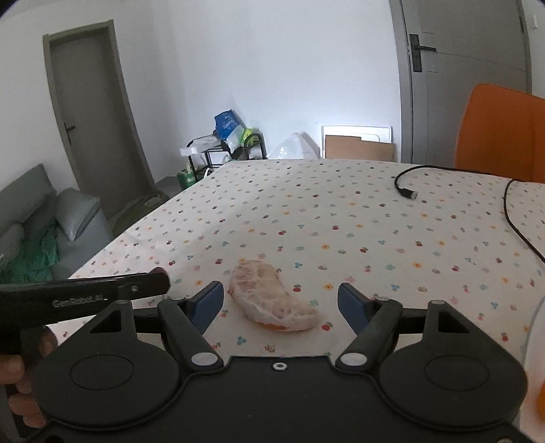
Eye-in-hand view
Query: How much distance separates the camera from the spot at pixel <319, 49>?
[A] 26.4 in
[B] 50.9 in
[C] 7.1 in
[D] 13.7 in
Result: B
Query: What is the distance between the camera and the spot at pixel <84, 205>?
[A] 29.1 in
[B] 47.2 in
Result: B
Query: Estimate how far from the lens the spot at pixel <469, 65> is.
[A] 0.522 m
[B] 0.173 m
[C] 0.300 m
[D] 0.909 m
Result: D
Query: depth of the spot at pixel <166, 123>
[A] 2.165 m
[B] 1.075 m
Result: A
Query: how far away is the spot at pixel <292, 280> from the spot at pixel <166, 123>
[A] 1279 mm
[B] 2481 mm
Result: B
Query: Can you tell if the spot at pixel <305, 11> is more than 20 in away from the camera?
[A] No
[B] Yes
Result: B
